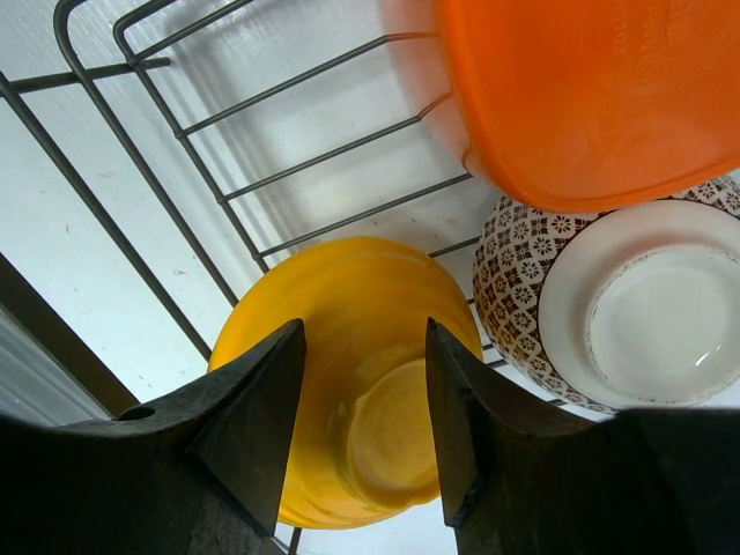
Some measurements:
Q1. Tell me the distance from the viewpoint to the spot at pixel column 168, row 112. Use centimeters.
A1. Around 17.9 cm.

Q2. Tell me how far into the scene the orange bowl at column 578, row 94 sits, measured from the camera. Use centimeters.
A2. Somewhere near 9.6 cm.

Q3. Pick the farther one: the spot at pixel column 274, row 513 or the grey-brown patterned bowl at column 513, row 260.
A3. Farther: the grey-brown patterned bowl at column 513, row 260

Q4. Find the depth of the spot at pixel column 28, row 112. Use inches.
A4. It's about 4.9 in away.

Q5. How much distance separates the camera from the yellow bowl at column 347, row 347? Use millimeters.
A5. It's roughly 147 mm from the lens.

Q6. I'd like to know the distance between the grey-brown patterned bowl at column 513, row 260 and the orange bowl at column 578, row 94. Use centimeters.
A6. Close to 8.0 cm.

